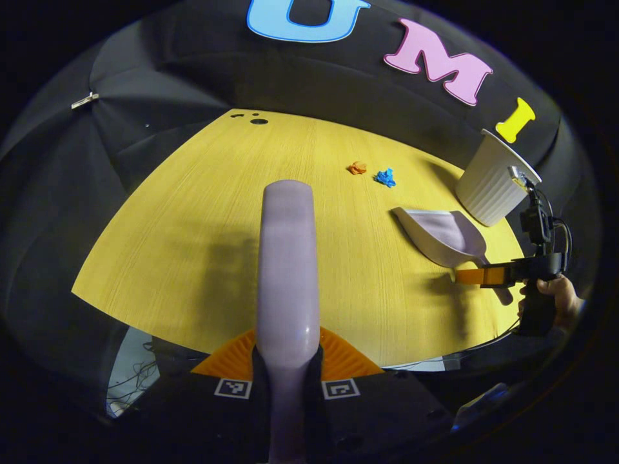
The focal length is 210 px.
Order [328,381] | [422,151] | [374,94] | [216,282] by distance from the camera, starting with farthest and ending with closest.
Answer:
[422,151] → [374,94] → [216,282] → [328,381]

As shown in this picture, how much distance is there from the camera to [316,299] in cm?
11.4

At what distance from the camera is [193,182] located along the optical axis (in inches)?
12.71

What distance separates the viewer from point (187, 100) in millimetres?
444

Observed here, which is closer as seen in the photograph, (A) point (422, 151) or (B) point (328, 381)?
(B) point (328, 381)

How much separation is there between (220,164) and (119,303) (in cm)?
34.1

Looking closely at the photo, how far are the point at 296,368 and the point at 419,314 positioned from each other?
240 millimetres

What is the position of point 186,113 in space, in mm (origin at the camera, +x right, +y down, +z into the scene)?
(-388, -452, 484)

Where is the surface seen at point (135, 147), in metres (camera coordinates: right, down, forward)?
(-0.527, -0.307, 0.415)

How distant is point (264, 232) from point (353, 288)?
0.182m

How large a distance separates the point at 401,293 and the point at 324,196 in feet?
0.736

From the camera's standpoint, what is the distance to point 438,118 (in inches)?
19.71

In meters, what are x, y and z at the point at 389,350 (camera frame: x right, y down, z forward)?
(0.108, 0.170, 0.209)

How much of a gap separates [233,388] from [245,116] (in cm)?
72.9

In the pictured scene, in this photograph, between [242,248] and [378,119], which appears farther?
[378,119]

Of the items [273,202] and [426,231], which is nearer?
[273,202]

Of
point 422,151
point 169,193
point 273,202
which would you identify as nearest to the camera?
point 273,202

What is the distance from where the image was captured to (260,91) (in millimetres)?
507

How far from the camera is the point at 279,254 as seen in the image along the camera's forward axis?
0.386ft

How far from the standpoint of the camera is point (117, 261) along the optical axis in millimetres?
197

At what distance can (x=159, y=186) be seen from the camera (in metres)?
0.301

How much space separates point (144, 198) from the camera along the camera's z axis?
0.908 feet

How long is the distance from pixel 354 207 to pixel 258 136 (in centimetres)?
33.1
